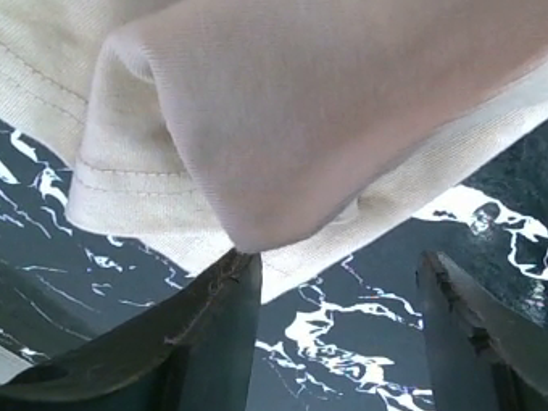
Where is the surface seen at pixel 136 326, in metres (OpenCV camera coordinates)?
(-0.020, 0.018, 0.097)

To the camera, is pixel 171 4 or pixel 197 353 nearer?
pixel 197 353

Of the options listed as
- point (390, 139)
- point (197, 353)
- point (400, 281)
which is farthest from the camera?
point (400, 281)

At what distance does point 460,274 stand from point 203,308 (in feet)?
0.168

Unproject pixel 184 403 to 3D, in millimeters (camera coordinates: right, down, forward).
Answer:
(-11, 25, 81)

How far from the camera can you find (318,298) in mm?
214

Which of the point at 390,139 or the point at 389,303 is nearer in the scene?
the point at 390,139

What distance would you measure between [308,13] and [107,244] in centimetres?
12.7

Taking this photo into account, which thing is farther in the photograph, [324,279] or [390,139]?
[324,279]

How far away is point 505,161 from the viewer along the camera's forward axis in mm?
156

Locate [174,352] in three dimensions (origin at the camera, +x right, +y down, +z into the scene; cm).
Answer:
(-1.3, 1.9, 8.5)

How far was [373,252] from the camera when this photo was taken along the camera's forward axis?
19.1cm

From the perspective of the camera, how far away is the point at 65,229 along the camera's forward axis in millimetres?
216

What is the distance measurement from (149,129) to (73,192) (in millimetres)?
35

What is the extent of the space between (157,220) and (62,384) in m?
0.098

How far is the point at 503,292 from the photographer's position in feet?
0.631

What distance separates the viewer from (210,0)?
0.410 ft

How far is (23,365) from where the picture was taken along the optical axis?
11.48 inches

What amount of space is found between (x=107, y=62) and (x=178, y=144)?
1.06 inches

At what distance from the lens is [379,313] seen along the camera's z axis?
21.3cm

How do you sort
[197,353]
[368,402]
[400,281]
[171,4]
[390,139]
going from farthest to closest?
[368,402] > [400,281] > [171,4] > [390,139] > [197,353]

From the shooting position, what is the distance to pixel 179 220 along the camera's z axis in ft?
0.542

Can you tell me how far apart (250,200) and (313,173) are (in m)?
0.015
